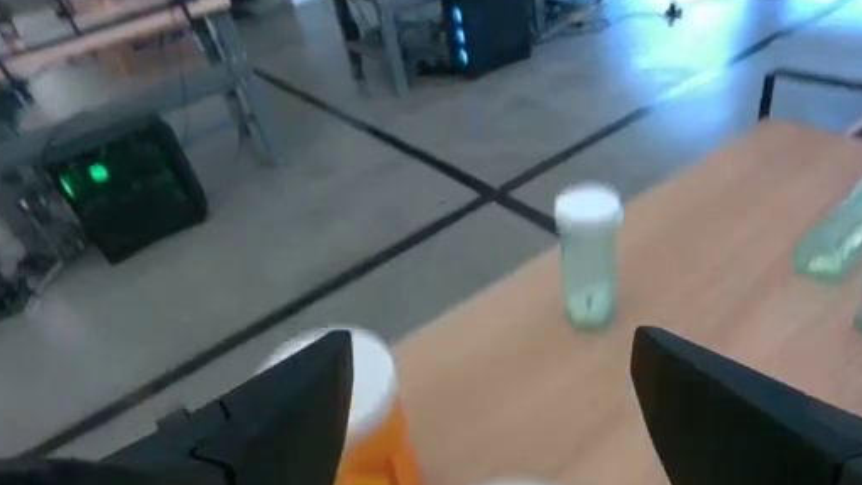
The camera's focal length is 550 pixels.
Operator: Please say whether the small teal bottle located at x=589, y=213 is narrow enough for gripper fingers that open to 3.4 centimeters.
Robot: yes
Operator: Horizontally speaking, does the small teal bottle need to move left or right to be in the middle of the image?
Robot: left
